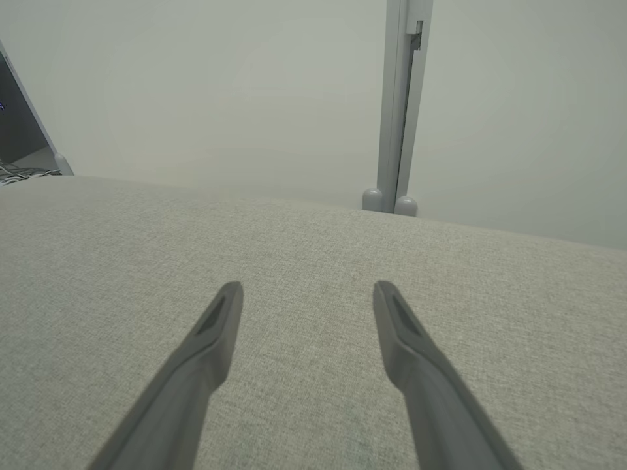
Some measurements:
true distance the grey partition post at [401, 105] to the surface at [379, 123] ... 4.5 cm
